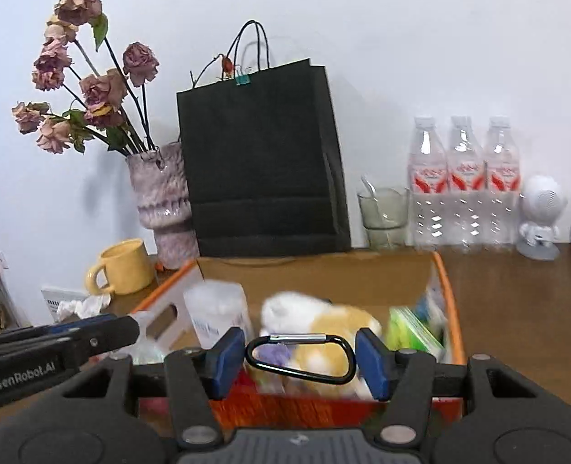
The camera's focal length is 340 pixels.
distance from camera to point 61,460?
roughly 1.5 inches

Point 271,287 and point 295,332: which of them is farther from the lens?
point 271,287

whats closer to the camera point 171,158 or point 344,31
point 344,31

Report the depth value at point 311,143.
roughly 18.5 inches

